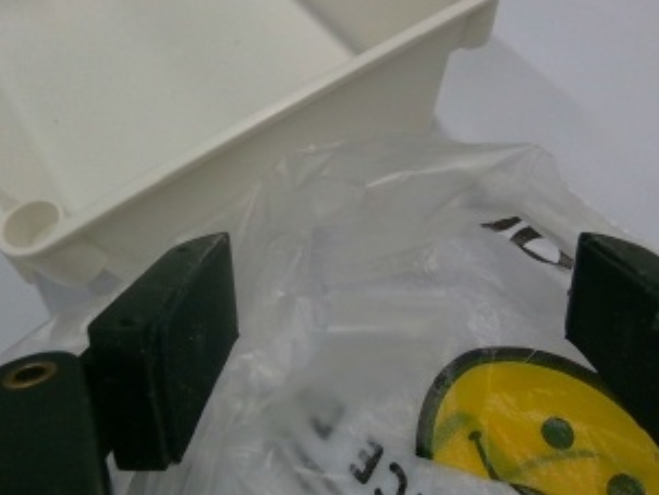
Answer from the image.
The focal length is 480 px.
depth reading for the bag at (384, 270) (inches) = 7.8
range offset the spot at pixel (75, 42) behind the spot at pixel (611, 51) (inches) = 1.6
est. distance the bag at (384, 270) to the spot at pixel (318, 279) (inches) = 1.2
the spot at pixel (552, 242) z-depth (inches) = 6.9
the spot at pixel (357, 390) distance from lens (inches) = 7.2
